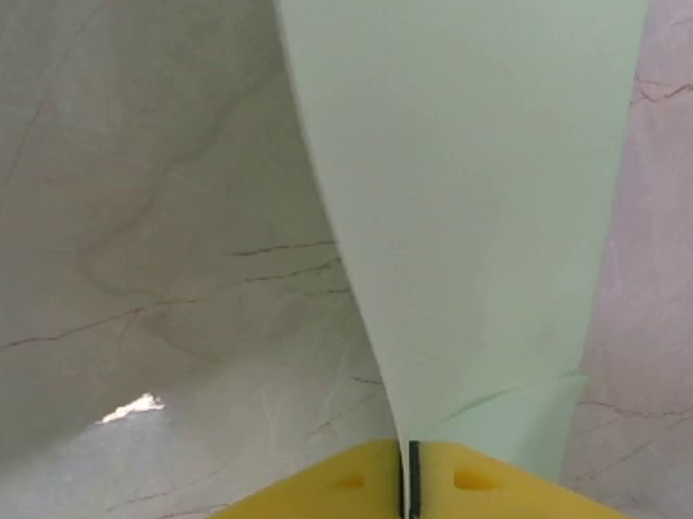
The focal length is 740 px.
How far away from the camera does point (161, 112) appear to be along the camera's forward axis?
9.8 centimetres

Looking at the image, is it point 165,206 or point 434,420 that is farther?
point 434,420

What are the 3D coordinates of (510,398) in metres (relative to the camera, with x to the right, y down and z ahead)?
(0.033, 0.028, 0.148)

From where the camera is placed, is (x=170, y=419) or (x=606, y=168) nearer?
(x=170, y=419)

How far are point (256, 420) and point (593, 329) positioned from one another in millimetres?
74

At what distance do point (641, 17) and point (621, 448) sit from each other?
0.10 meters

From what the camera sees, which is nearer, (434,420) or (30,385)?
(30,385)

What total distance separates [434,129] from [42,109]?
6.0 cm

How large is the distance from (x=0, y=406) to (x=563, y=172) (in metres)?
0.10

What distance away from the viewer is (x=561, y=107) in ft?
0.43

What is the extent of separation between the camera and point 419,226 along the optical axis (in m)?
0.13

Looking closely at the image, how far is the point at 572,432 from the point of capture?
0.520 feet

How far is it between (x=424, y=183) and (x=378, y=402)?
3.9cm

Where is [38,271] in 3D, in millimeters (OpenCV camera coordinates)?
(-39, 1, 97)

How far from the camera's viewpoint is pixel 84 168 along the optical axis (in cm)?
9.6

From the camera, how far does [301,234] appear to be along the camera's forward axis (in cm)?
11.3

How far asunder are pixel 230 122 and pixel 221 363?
0.119ft

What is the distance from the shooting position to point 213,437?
0.383ft

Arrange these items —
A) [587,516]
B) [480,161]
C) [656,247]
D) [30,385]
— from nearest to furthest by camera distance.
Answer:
[587,516], [30,385], [480,161], [656,247]

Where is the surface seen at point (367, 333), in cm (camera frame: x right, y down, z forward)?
(0.4, 1.2, 12.5)

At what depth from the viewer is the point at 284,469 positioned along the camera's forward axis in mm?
125

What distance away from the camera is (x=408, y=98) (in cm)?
11.8

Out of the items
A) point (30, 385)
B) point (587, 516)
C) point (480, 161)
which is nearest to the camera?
point (587, 516)
